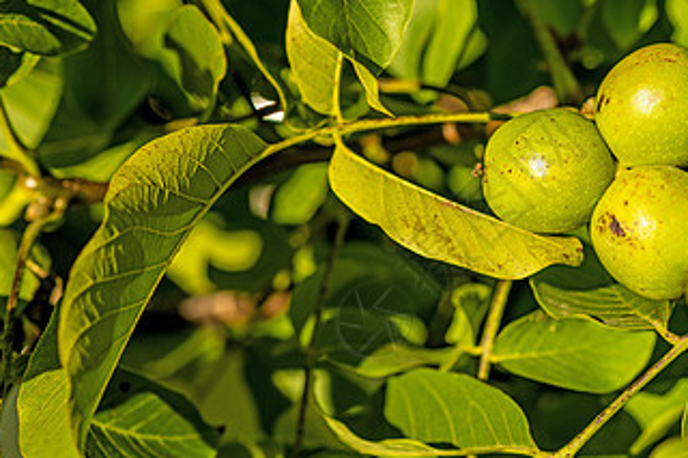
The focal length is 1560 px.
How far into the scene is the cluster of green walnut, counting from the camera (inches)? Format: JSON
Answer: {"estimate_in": 19.5}
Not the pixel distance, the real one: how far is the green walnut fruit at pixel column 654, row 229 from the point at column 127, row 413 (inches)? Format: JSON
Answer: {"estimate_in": 7.9}
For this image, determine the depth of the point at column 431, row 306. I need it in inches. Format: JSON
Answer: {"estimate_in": 25.0}
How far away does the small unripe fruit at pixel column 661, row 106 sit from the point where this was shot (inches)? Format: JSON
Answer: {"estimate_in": 18.8}
